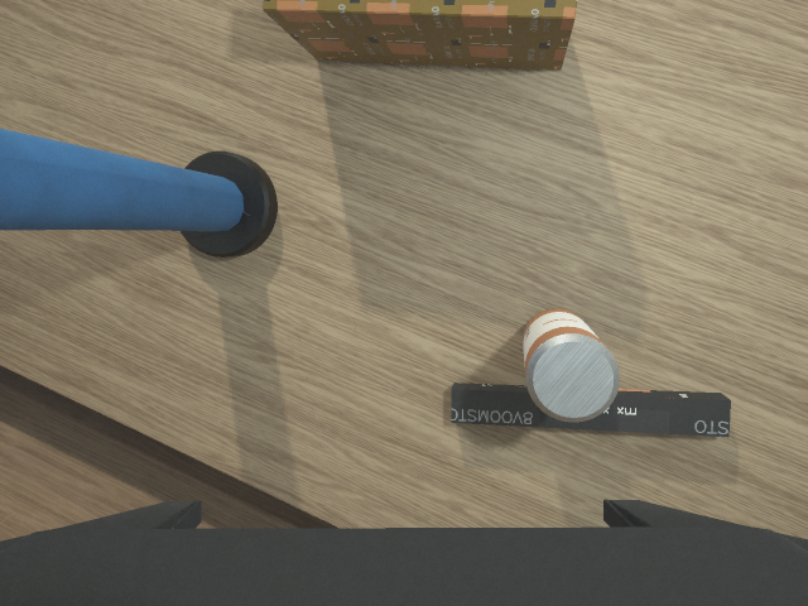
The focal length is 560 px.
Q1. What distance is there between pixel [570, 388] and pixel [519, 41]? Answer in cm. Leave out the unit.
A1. 23.2

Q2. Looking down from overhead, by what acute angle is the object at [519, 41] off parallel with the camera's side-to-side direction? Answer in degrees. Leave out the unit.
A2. 6

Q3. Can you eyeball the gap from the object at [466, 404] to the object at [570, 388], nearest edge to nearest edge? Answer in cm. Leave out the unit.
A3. 1.2

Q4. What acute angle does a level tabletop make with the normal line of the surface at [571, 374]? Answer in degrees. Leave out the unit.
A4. 90

